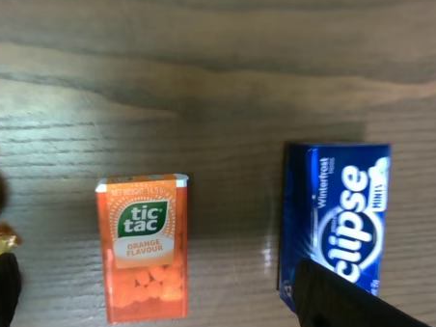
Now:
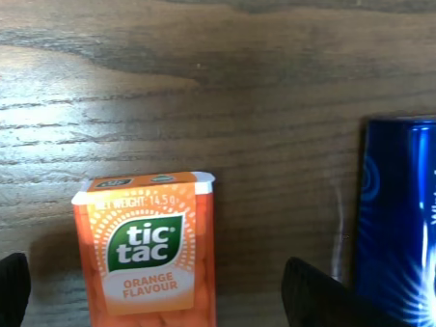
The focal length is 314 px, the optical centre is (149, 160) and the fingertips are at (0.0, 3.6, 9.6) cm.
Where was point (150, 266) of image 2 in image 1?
[145, 234]
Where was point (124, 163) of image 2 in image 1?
[128, 166]
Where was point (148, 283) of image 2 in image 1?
[143, 246]
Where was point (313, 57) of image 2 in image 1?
[253, 101]
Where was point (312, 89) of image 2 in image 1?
[252, 121]
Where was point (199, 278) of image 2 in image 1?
[177, 244]
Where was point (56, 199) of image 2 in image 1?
[80, 190]
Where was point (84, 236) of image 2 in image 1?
[102, 214]
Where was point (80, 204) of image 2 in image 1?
[101, 192]
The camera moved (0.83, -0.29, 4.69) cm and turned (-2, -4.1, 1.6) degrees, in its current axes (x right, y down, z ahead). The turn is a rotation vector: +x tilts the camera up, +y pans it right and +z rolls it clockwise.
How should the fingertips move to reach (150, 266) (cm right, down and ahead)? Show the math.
Match in image 1: (145, 234)
Lens distortion: small
Corrected for the turn = (145, 234) rotated by (2, 4.1, -1.6) degrees = (169, 222)
Parallax in y = 222 − 266 = -44 px
Pixels from centre = 222 − 160 = 62 px
Depth = (focal length × move down − pixels from centre × move ahead) / parallax = (314 × (-0.29) − 62 × 4.69) / (-44) = (-91.06 − 290.78) / (-44) = -381.84 / (-44) = 8.7 cm
Right of the camera = (x − centre x) × depth / focal length = (150 − 149) × 8.7 / 314 = 0.0 cm
Down from the camera = (y − centre y) × depth / focal length = (266 − 160) × 8.7 / 314 = 2.9 cm
From the fingertips = (right, down, depth) − fingertips = (0.0, 2.9, 8.7) − (0.0, 3.6, 9.6) = (0.0, -0.7, -0.9) cm
Between the fingers? maybe
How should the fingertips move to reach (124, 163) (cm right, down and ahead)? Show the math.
Match in image 1: (128, 166)
Lens distortion: small
Corrected for the turn = (128, 166) rotated by (2, 4.1, -1.6) degrees = (151, 155)
Parallax in x = 151 − 124 = 27 px
Pixels from centre = 151 − 149 = 2 px
Depth = (focal length × move right − pixels from centre × move ahead) / parallax = (314 × 0.83 − 2 × 4.69) / 27 = (260.62 − 9.38) / 27 = 251.24 / 27 = 9.3 cm
Right of the camera = (x − centre x) × depth / focal length = (124 − 149) × 9.3 / 314 = -0.7 cm
Down from the camera = (y − centre y) × depth / focal length = (163 − 160) × 9.3 / 314 = 0.1 cm
From the fingertips = (right, down, depth) − fingertips = (-0.7, 0.1, 9.3) − (0.0, 3.6, 9.6) = (-0.7, -3.5, -0.3) cm
Between the fingers? no
